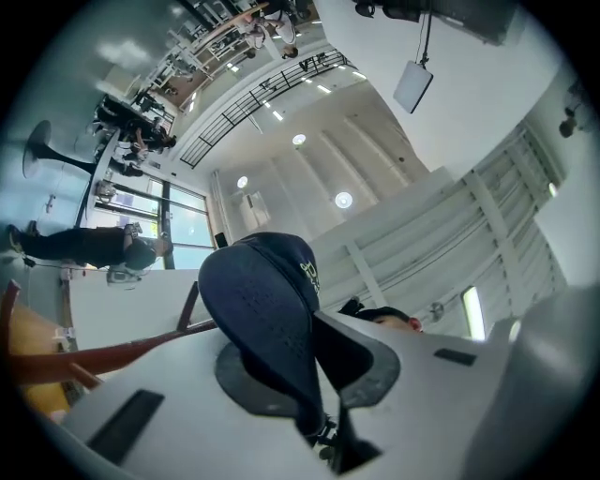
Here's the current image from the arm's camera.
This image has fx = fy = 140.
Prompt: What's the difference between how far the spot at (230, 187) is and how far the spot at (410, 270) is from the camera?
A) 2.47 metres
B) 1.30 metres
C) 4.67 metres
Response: C

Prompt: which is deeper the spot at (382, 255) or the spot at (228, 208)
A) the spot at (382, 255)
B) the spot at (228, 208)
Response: B

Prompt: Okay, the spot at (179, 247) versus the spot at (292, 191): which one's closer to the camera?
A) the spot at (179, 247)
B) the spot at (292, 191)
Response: A

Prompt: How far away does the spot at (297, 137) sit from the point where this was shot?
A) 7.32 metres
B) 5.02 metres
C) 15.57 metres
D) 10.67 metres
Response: B

